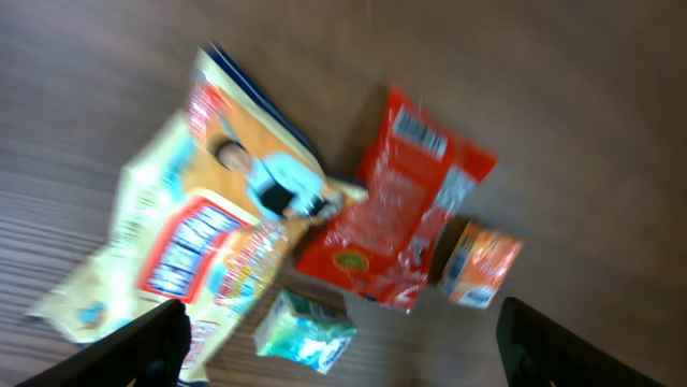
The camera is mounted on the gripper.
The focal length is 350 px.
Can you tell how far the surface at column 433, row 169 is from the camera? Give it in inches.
10.2 inches
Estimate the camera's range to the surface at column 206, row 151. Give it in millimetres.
201 millimetres
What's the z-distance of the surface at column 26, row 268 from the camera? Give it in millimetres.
235 millimetres
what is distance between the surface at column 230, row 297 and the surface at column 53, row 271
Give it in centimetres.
12.2 centimetres
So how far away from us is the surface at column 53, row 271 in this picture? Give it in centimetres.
24.0 centimetres
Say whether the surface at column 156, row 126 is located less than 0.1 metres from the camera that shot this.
no
